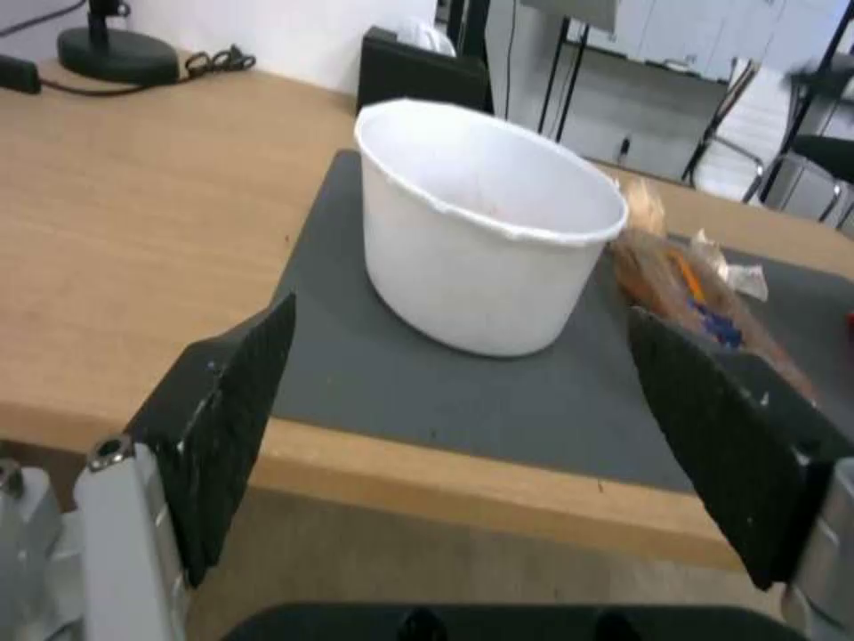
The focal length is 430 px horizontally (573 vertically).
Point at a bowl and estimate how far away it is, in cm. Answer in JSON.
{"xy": [484, 233], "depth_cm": 27.5}
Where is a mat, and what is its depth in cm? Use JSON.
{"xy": [497, 401], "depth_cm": 30.9}
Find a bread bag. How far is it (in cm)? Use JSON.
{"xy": [684, 275], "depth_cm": 44.3}
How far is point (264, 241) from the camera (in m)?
0.391
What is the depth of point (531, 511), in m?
0.260
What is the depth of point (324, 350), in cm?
30.7
